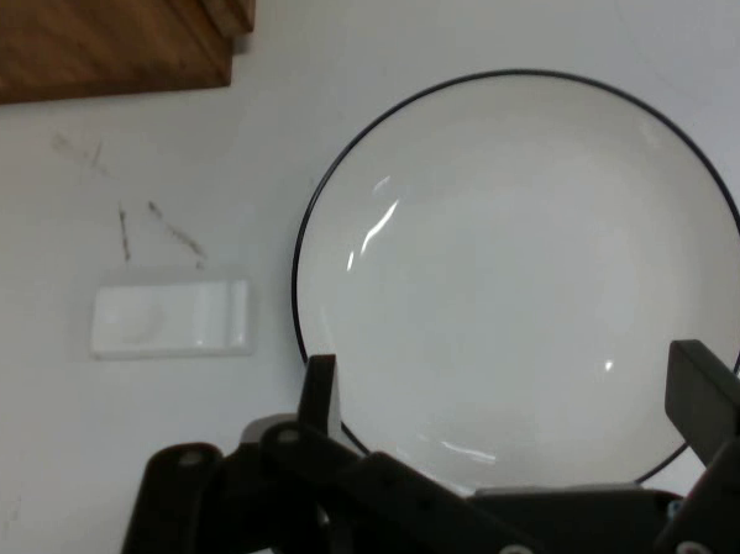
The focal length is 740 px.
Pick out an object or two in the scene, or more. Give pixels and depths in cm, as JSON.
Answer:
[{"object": "plate", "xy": [525, 278], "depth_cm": 31.9}]

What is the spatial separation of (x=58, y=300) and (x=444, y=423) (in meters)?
0.188

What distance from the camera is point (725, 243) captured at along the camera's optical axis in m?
0.294

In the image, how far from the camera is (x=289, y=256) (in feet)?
1.122

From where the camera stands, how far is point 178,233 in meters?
0.353

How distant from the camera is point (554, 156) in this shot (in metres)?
0.324

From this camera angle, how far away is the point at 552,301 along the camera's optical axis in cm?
31.5

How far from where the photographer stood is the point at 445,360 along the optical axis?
31.5 cm

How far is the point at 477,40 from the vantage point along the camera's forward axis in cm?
35.7

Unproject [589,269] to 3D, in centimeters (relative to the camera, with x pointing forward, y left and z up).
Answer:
(31.6, -9.3, 0.3)

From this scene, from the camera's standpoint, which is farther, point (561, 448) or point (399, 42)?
point (399, 42)

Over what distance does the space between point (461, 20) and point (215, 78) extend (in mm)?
121

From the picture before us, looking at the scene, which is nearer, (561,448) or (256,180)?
(561,448)

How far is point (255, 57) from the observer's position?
372 millimetres

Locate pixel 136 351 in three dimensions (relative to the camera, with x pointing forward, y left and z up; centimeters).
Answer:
(33.1, 10.3, -3.3)

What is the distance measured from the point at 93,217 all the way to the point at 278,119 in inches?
3.95

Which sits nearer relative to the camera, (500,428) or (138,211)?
(500,428)

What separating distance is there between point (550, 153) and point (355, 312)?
10.9 cm
